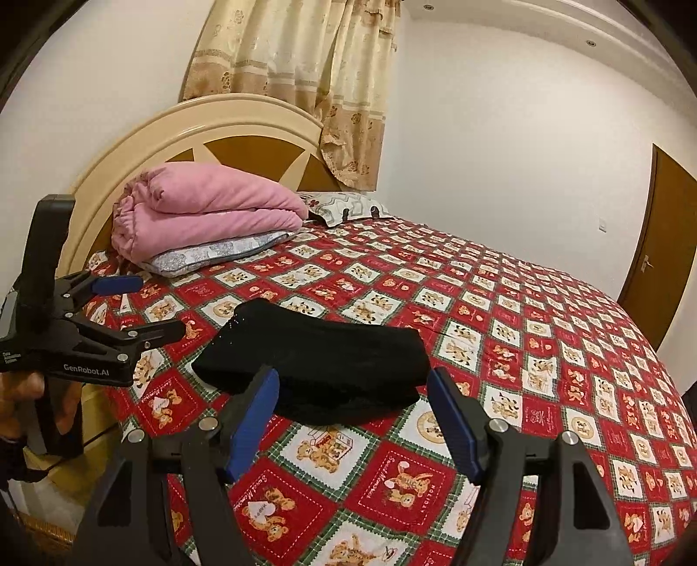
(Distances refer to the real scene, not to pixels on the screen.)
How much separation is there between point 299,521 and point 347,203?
1.184 m

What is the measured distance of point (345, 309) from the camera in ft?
1.727

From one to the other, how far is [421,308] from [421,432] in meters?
0.329

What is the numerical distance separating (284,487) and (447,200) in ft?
7.699

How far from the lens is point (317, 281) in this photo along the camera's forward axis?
2.022 ft

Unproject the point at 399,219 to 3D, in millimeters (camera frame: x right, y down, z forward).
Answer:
(291, -483, 1545)

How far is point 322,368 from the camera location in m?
0.304

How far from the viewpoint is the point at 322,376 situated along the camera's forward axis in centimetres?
29.3

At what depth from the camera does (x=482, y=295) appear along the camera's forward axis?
70.6cm

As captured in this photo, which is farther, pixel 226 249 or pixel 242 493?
pixel 226 249

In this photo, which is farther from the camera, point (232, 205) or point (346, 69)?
point (346, 69)

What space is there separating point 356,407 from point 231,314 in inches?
11.18

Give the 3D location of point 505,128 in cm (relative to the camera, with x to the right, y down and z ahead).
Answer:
(130.0, -144.2, 163.9)

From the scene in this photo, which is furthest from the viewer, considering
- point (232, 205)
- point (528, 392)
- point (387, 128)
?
point (387, 128)

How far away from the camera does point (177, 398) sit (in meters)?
0.282

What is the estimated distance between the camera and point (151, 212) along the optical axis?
1.486ft

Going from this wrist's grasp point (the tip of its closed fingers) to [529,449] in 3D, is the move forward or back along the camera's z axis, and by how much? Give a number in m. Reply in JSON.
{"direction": "back", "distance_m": 0.066}

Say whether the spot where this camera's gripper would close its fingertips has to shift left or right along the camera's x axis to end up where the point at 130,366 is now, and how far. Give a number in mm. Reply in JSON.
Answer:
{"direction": "left", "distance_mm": 127}

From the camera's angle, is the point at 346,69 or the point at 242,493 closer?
the point at 242,493

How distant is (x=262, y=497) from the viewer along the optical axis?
7.96 inches

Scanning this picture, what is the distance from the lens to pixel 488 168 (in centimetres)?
184.6

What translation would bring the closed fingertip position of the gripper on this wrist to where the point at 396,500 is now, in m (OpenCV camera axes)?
(0.044, 0.166, 0.082)

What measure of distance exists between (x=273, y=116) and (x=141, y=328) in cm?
118.5

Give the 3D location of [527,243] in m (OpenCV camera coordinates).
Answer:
(1.504, -0.478, 1.894)

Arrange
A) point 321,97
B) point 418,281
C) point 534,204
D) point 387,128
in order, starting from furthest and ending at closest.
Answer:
point 387,128 → point 534,204 → point 321,97 → point 418,281

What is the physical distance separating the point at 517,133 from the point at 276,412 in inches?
98.60

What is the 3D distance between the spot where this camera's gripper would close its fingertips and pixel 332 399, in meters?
0.180
